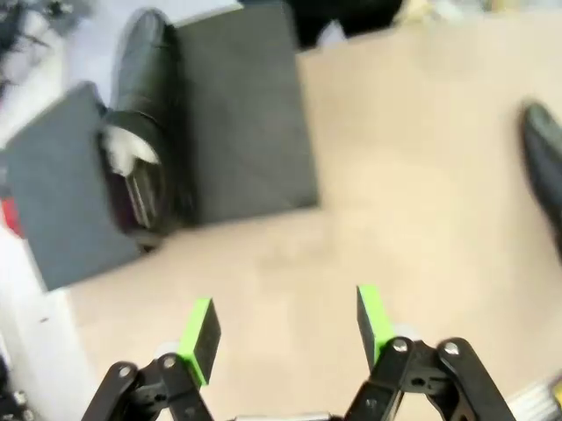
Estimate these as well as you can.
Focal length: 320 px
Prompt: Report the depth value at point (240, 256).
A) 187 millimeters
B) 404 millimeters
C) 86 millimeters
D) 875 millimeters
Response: B) 404 millimeters

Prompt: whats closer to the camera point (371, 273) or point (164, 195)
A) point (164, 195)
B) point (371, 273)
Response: A) point (164, 195)

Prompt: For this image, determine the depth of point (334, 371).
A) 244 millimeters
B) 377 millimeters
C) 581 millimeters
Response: B) 377 millimeters

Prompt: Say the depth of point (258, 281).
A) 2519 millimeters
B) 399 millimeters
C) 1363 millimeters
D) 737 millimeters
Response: B) 399 millimeters

